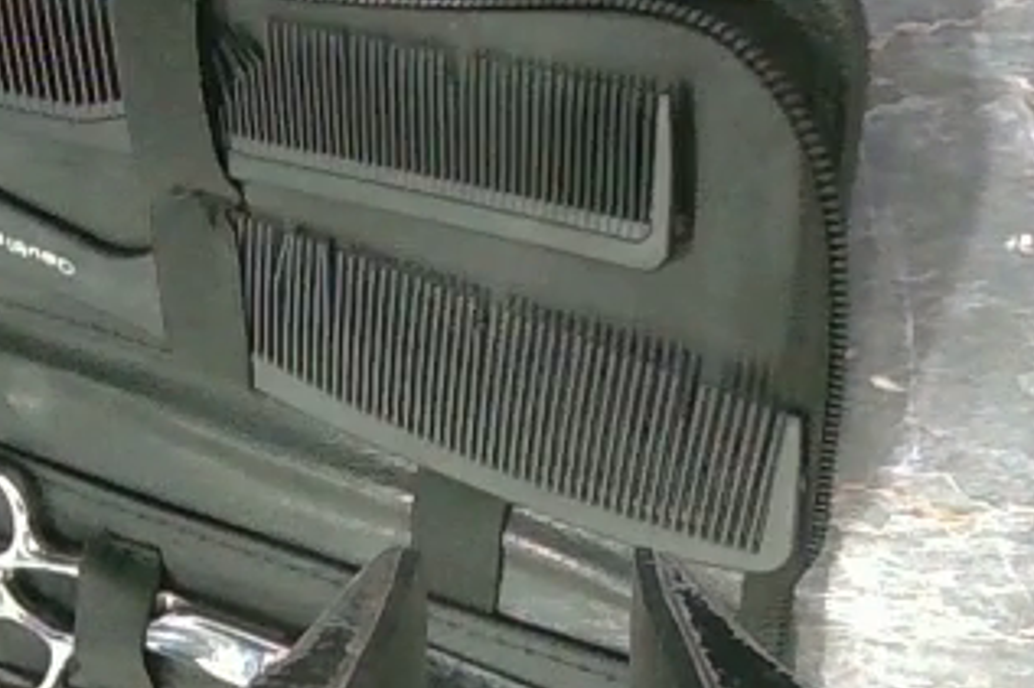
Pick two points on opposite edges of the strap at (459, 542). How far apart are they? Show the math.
Physical span ≈ 1.7 cm
Edge pixels: (411, 536), (502, 548)
Apparent span = √((502 - 411)² + (548 - 536)²) = 92 px
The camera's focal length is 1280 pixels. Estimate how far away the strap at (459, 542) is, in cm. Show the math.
Distance = focal length × physical span / apparent span = 1280 × 1.7 / 92 = 23.7 cm
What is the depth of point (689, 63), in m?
0.17
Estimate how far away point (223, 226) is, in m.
0.22
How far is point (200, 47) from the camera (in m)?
0.21
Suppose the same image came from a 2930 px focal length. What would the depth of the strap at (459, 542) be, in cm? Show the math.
Distance = focal length × physical span / apparent span = 2930 × 1.7 / 92 = 54.1 cm
